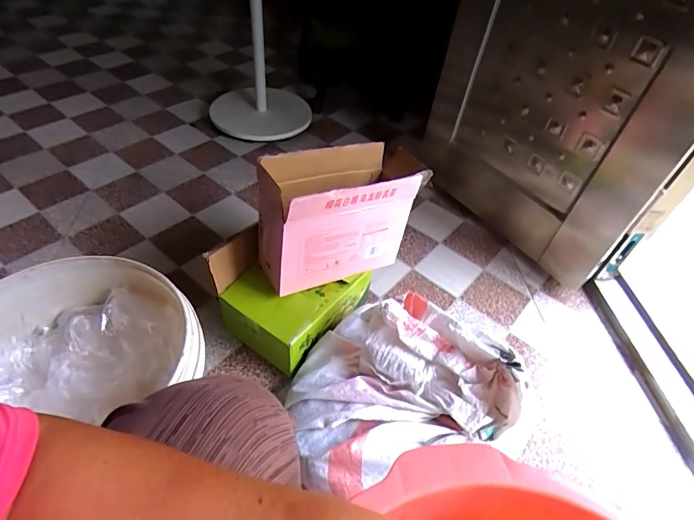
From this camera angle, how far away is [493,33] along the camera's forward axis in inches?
39.54

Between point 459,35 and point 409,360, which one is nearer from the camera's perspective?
point 409,360

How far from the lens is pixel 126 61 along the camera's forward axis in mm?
1369

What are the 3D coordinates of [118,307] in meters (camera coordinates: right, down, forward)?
(-0.315, 0.066, 0.581)

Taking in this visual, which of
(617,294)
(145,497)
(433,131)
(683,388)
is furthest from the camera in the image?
(433,131)

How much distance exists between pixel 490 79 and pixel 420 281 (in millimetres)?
536

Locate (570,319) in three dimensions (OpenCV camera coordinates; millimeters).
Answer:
(549, 147, 1033)

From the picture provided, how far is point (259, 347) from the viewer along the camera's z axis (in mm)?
836

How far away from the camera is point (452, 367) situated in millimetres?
732

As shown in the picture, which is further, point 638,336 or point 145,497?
point 638,336

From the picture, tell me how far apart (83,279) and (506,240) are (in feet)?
3.380

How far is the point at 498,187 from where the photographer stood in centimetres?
121.7

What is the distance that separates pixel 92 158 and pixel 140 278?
723mm

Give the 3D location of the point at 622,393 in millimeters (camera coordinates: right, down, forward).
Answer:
(591, 286, 903)

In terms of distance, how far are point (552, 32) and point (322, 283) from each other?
0.704m

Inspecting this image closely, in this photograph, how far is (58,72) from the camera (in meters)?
1.231

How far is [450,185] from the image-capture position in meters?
1.342

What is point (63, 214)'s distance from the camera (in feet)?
3.288

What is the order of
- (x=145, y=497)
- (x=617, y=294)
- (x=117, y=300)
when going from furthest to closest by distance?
(x=617, y=294) → (x=117, y=300) → (x=145, y=497)

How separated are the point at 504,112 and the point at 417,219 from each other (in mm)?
358

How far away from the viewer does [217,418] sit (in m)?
0.313

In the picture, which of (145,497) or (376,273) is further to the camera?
(376,273)

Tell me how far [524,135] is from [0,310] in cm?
107.8
